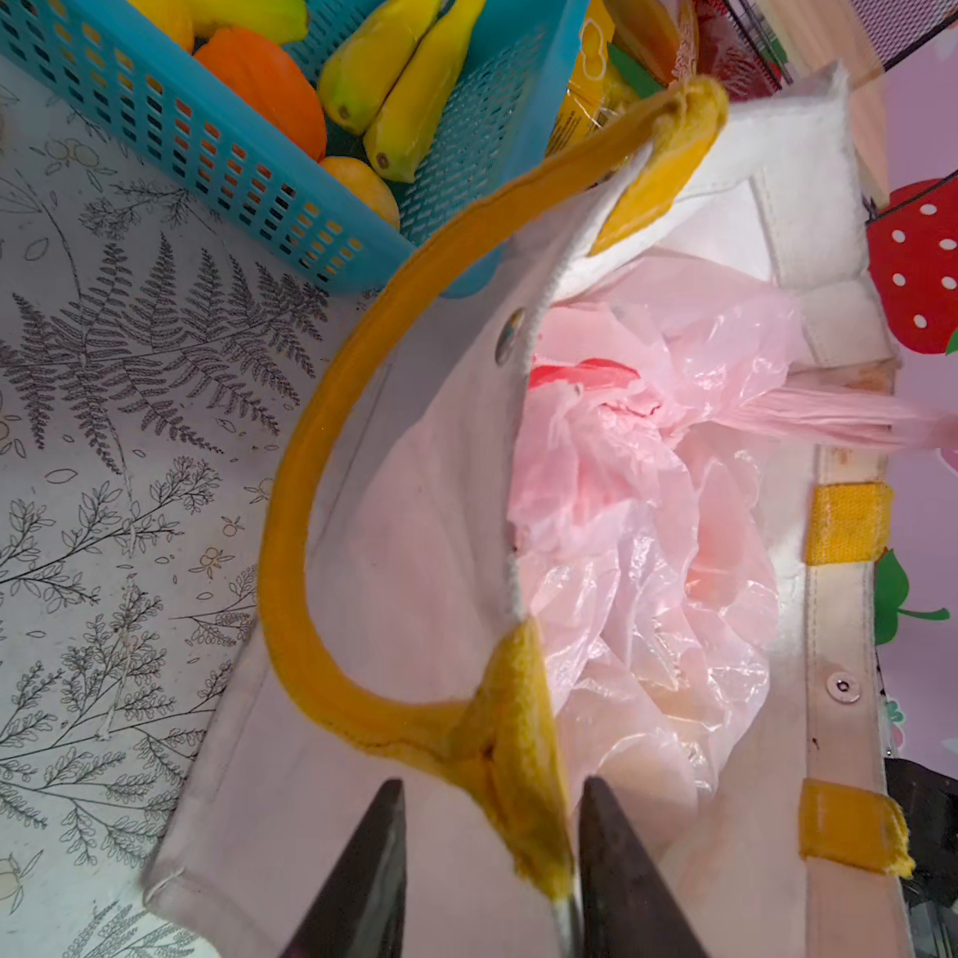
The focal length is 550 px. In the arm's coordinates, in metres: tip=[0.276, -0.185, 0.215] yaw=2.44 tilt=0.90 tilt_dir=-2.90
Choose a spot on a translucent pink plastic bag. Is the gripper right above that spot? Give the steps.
Translucent pink plastic bag: pixel (663, 400)
Going straight down, the gripper lands at: (230, 695)
Error right in the image ~ 0.116 m
Error up in the image ~ 0.109 m
Image right, in the arm's axes = (cos(yaw), sin(yaw)) = (cos(2.44), sin(2.44)) = (-0.764, 0.645)
Image up, in the arm's axes = (-sin(yaw), cos(yaw)) = (-0.645, -0.764)
Move = error right * image right + error up * image up = 0.116 * (-0.764, 0.645) + 0.109 * (-0.645, -0.764) = (-0.159, -0.008) m
Target = tip + move = (0.276, -0.185) + (-0.159, -0.008) = (0.117, -0.193) m
Distance to move = sqrt((-0.159)**2 + (-0.008)**2) = 0.159 m
Lined up (within 0.02 m)? 0.159 >= 0.02, so no
